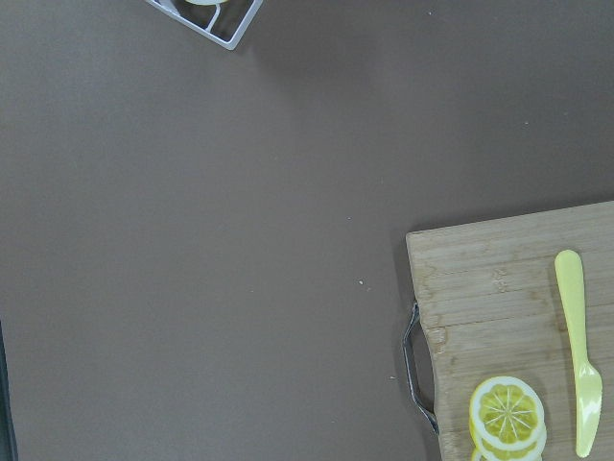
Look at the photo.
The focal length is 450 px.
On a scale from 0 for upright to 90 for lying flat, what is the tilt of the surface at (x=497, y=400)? 80 deg.
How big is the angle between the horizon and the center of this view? 86 deg.
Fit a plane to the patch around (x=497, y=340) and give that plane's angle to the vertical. 89 deg.
